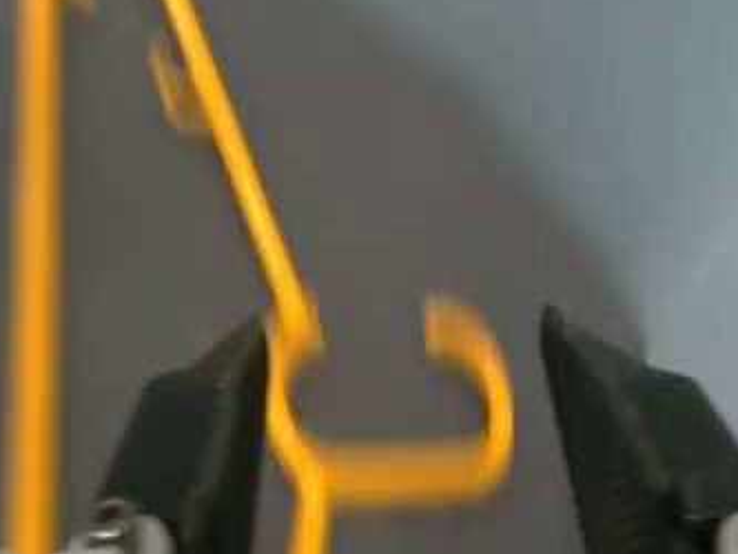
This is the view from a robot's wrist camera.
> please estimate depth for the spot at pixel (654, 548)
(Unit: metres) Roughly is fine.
Around 0.09 metres.
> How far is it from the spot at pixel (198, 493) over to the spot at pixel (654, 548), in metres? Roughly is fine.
Just about 0.06 metres.
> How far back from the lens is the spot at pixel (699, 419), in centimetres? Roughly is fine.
About 10 centimetres from the camera.
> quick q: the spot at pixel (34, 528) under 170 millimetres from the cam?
no
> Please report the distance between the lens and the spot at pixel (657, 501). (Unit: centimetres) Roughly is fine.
9 centimetres from the camera.
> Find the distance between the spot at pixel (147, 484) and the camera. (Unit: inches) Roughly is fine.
About 4 inches from the camera.
